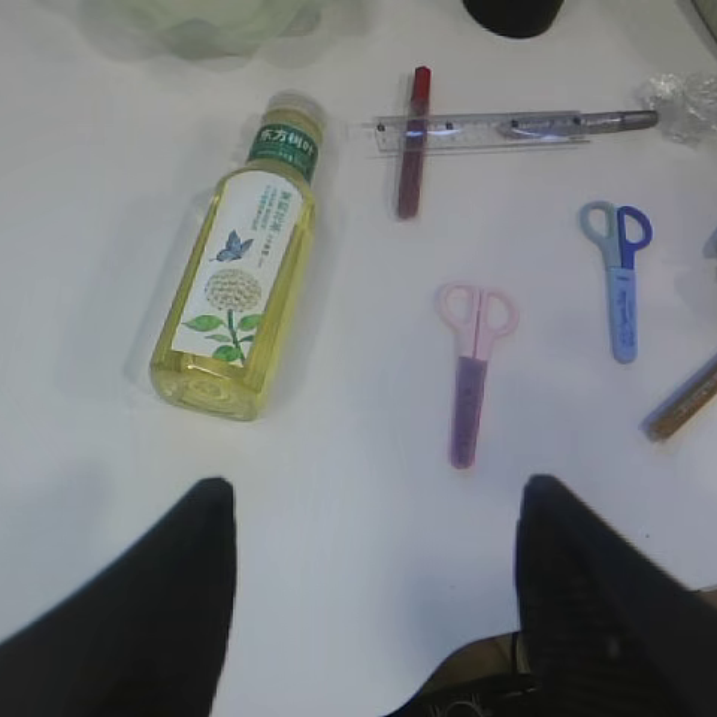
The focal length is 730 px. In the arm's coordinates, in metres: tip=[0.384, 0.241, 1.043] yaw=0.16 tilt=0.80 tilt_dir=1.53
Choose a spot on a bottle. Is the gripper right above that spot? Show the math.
Bottle: at (215, 359)
Spot straight below the gripper: (255, 617)
Error right in the picture ≈ -0.032 m
Error up in the picture ≈ 0.116 m
Picture right, in the arm's axes = (cos(yaw), sin(yaw)) = (cos(0.16), sin(0.16)) = (0.987, 0.159)
Picture up, in the arm's axes = (-sin(yaw), cos(yaw)) = (-0.159, 0.987)
Move = error right * picture right + error up * picture up = -0.032 * (0.987, 0.159) + 0.116 * (-0.159, 0.987) = (-0.050, 0.109) m
Goal = tip + move = (0.384, 0.241) + (-0.050, 0.109) = (0.334, 0.350) m
Distance to move = sqrt((-0.050)^2 + 0.109^2) = 0.120 m
Lined up (within 0.02 m)? 0.120 >= 0.02, so no
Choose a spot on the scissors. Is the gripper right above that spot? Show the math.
Scissors: at (613, 242)
Spot straight below the gripper: (255, 617)
Error right in the picture ≈ 0.230 m
Error up in the picture ≈ 0.247 m
Picture right, in the arm's axes = (cos(yaw), sin(yaw)) = (cos(0.16), sin(0.16)) = (0.987, 0.159)
Picture up, in the arm's axes = (-sin(yaw), cos(yaw)) = (-0.159, 0.987)
Move = error right * picture right + error up * picture up = 0.230 * (0.987, 0.159) + 0.247 * (-0.159, 0.987) = (0.188, 0.280) m
Goal = tip + move = (0.384, 0.241) + (0.188, 0.280) = (0.572, 0.521) m
Distance to move = sqrt(0.188^2 + 0.280^2) = 0.337 m
Lined up (within 0.02 m)? 0.337 >= 0.02, so no
